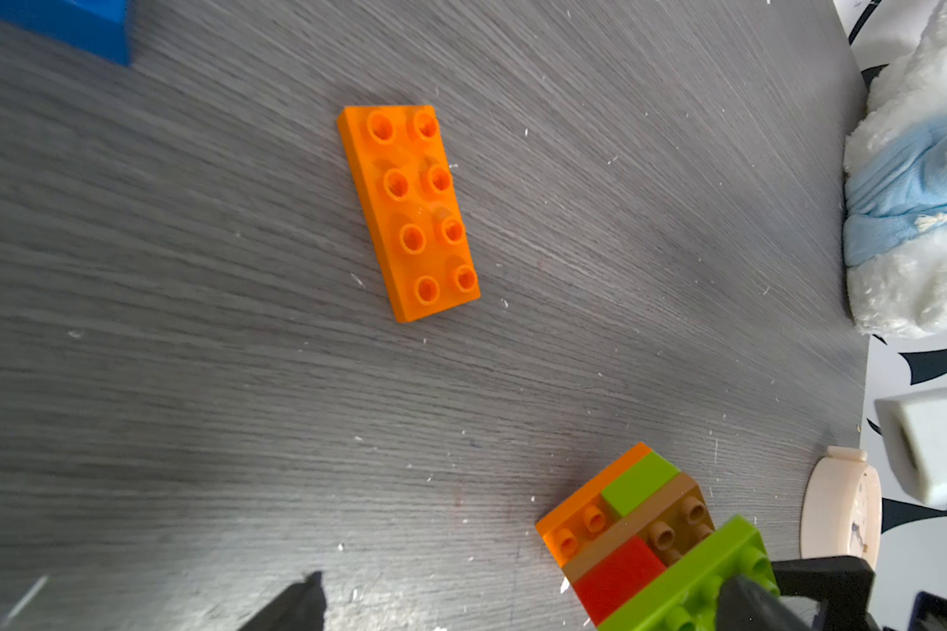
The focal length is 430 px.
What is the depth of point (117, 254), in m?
0.104
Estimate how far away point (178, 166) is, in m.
0.111
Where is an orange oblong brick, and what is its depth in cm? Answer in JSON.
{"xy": [391, 136], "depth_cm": 13.3}
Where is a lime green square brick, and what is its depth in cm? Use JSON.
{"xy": [662, 623], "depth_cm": 13.8}
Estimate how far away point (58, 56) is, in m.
0.097
